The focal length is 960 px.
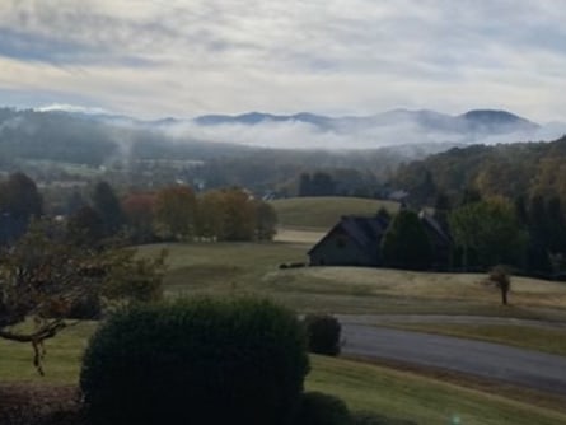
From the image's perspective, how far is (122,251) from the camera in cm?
1481

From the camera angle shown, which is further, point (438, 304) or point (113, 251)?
point (438, 304)

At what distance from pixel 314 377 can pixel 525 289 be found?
39.8m

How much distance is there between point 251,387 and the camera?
1321 cm

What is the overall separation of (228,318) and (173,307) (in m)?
0.82

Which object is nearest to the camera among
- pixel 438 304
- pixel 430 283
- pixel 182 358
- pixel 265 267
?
pixel 182 358

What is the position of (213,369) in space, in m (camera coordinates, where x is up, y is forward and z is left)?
(-2.13, 12.98, 0.95)

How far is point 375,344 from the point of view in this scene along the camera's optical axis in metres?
33.2

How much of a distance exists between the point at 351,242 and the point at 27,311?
6541 centimetres

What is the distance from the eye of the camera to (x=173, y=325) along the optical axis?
43.1 feet

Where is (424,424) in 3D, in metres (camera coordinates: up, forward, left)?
(-3.35, 15.29, -2.23)

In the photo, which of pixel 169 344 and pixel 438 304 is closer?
pixel 169 344

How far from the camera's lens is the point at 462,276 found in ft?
203

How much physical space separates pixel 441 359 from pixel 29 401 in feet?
63.5

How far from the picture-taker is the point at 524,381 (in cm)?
2800

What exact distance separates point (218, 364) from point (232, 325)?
639 millimetres

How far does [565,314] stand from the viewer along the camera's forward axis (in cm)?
4679

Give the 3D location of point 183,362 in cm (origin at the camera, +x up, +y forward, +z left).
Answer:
(-203, 1295, 135)

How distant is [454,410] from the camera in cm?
1879

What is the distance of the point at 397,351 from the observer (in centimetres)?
3161

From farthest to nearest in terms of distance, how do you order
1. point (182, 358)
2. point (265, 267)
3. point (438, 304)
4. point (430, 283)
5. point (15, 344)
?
point (265, 267)
point (430, 283)
point (438, 304)
point (15, 344)
point (182, 358)

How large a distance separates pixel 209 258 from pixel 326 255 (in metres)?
9.66

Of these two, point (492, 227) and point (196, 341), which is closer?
point (196, 341)
